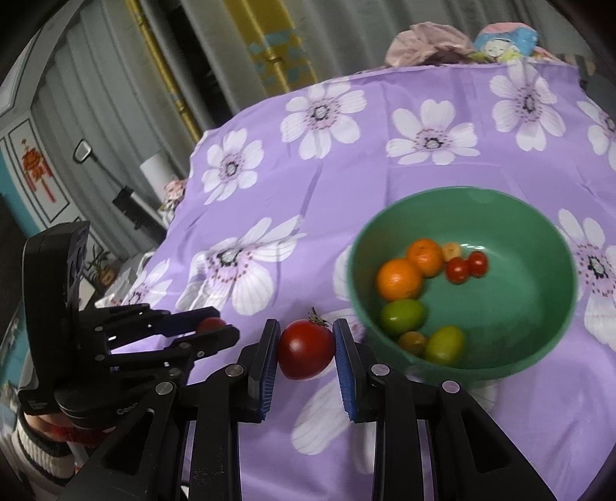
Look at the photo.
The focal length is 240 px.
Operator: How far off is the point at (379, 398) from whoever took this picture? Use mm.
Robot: 69mm
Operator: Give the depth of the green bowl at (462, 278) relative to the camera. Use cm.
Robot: 20.6cm
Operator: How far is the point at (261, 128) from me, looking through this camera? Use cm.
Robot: 61.8cm
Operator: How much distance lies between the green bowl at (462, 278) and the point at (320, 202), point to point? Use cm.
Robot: 30.6cm
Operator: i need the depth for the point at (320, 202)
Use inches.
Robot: 17.6in
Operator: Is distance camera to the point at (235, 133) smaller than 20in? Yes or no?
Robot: No
